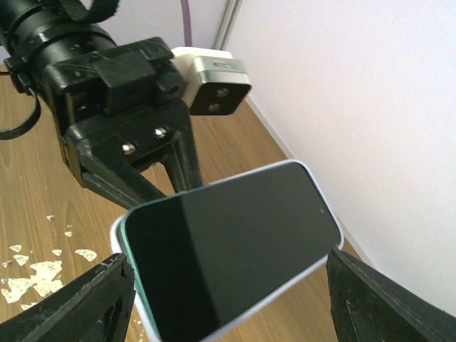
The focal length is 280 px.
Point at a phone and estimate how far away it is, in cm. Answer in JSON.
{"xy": [214, 251], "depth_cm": 14.6}
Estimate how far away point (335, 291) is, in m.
0.09
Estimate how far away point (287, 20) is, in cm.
58.7
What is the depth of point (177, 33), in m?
0.70
